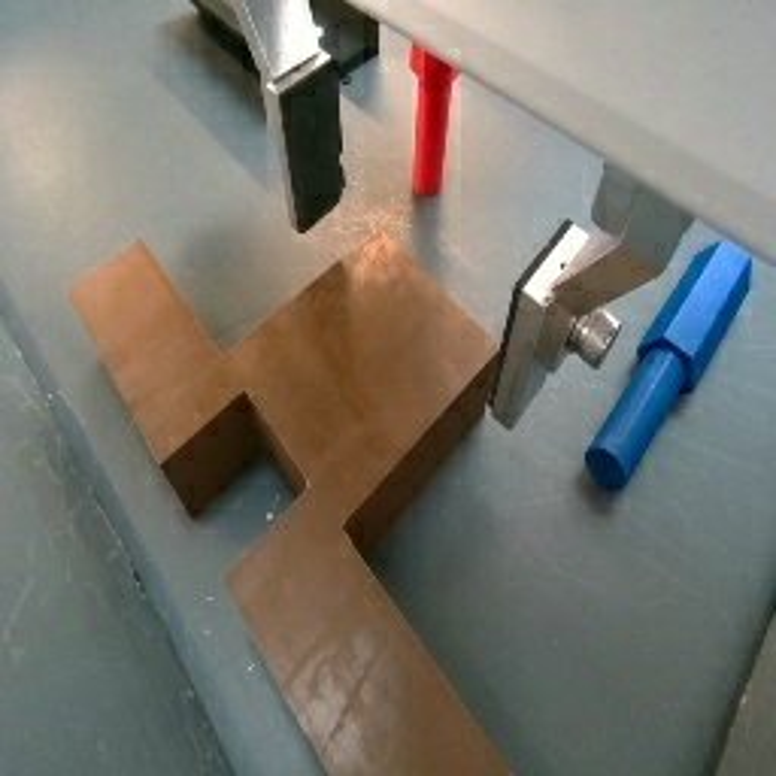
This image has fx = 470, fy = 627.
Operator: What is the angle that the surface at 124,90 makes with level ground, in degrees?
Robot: 0
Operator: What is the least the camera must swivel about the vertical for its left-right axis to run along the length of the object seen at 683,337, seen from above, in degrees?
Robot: 46
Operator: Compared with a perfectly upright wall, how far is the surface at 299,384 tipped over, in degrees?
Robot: 90
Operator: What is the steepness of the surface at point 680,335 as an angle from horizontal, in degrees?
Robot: 2
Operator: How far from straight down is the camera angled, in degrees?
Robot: 35
